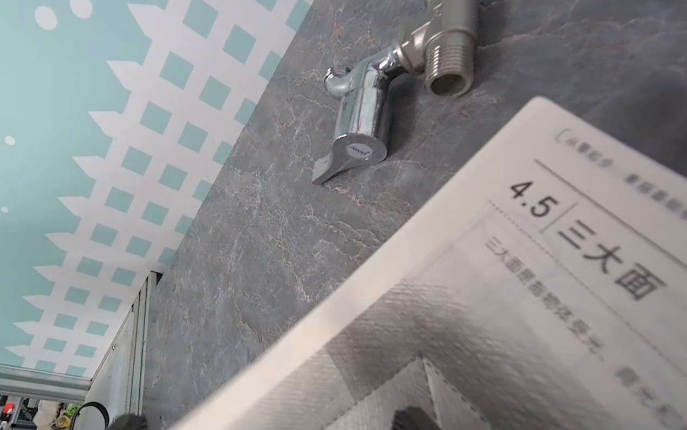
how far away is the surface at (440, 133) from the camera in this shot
The camera is 19.2 centimetres from the surface at (440, 133).

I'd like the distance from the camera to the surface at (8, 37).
31.5 centimetres or so.

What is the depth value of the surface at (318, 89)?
Somewhere near 30.5 centimetres.

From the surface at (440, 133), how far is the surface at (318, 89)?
Estimated: 14.4 centimetres.

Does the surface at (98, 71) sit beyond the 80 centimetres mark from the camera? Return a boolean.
False

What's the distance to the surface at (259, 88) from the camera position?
The depth is 44.8 centimetres.

